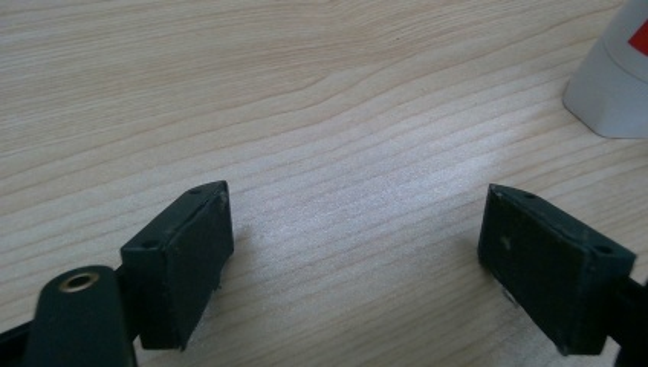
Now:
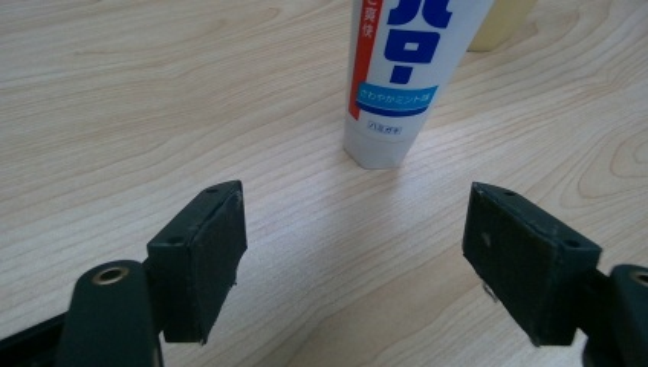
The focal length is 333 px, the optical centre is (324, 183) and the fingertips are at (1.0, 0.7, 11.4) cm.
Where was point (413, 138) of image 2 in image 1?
out of view
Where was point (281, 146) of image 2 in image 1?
[477, 95]
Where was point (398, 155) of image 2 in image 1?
out of view
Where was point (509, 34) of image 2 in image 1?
out of view
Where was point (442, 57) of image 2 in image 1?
out of view
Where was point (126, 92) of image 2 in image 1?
[268, 16]
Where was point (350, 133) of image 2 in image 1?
[592, 83]
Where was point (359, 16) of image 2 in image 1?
out of view
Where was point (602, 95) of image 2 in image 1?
out of view
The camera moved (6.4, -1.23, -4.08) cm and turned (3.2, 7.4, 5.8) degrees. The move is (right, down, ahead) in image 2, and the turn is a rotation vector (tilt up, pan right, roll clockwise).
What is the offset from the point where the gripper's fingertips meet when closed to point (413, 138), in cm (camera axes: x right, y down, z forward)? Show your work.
Match in image 1: out of view, so can't triangulate
Depth ≈ 15.9 cm
Right of the camera = (x − centre x) × depth / focal length = (413 − 324) × 15.9 / 333 = 4.2 cm
Down from the camera = (y − centre y) × depth / focal length = (138 − 183) × 15.9 / 333 = -2.1 cm
Offset = (right, down, depth) − fingertips = (4.2, -2.1, 15.9) − (1.0, 0.7, 11.4) = (3.2, -2.8, 4.5) cm
Would closing now pinch that exact spot? no
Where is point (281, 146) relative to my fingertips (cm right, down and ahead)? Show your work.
Match in image 1: (477, 95)
Lens distortion: small
Corrected for the turn = (477, 95) rotated by (-3.2, -7.4, -5.8) degrees = (418, 106)
Shift in x = 418 − 281 = 137 px
Pixels from centre = 418 − 324 = 94 px
Depth = (focal length × move right − pixels from centre × move ahead) / shift = (333 × 6.4 − 94 × (-4.08)) / 137 = (2131.2 − (-383.52)) / 137 = 2514.72 / 137 = 18.4 cm
Right of the camera = (x − centre x) × depth / focal length = (281 − 324) × 18.4 / 333 = -2.4 cm
Down from the camera = (y − centre y) × depth / focal length = (146 − 183) × 18.4 / 333 = -2.0 cm
Offset = (right, down, depth) − fingertips = (-2.4, -2.0, 18.4) − (1.0, 0.7, 11.4) = (-3.4, -2.7, 7.0) cm
Would closing now pinch that exact spot? no
